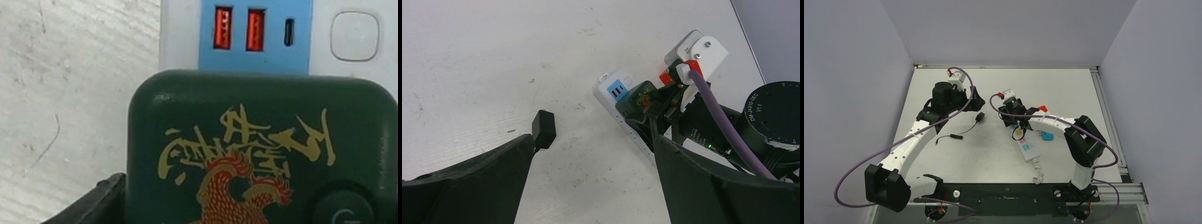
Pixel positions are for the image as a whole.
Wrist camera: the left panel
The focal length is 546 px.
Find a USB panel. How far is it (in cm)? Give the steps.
Pixel: (258, 26)
Edges: (201, 20), (309, 26)
Apparent size = sqrt((309 - 201)^2 + (26 - 20)^2) = 108 px
Actual size: about 3.3 cm
Depth = focal length * actual size / apparent size = 546 * 3.3 / 108 = 16.7 cm
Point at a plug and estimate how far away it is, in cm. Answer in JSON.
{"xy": [261, 207], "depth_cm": 10.9}
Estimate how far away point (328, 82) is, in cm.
11.1
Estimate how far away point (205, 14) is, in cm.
16.2
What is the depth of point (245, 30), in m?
0.163
